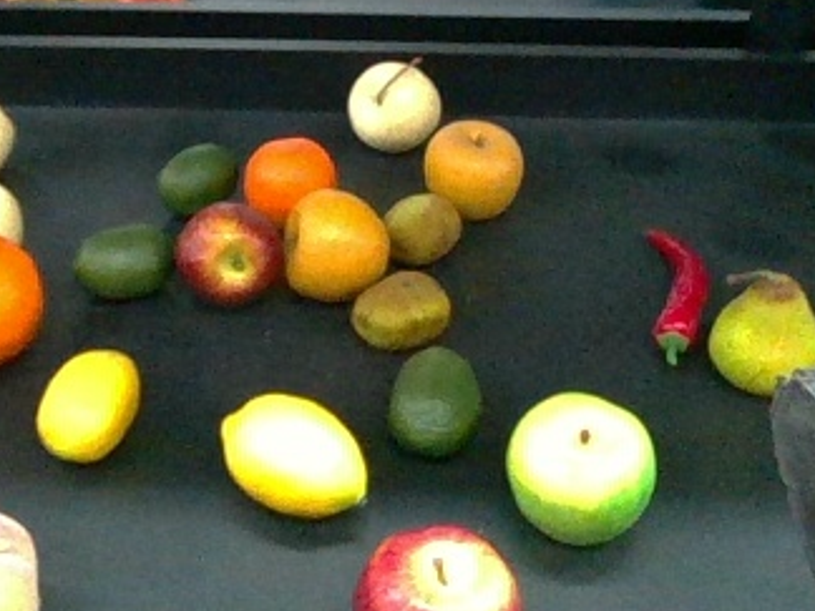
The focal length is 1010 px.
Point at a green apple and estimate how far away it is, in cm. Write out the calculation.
Position in the image: (582, 458)
Edge pixels: (581, 393), (581, 544)
Span in pixels = 544 - 393 = 151 px
Actual span ≈ 8.8 cm
Distance from the camera = focal length * actual span / span in pixels = 1010 * 8.8 / 151 = 58.9 cm
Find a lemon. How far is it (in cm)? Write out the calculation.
Position in the image: (295, 463)
Edge pixels: (225, 455), (360, 455)
Span in pixels = 360 - 225 = 135 px
Actual span ≈ 8.3 cm
Distance from the camera = focal length * actual span / span in pixels = 1010 * 8.3 / 135 = 62.1 cm
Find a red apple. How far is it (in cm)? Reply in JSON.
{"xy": [436, 594], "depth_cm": 49.2}
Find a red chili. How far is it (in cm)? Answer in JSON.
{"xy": [675, 330], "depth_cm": 72.3}
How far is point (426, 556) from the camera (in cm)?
51.0
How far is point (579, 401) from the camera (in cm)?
60.7
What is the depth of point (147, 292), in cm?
78.7
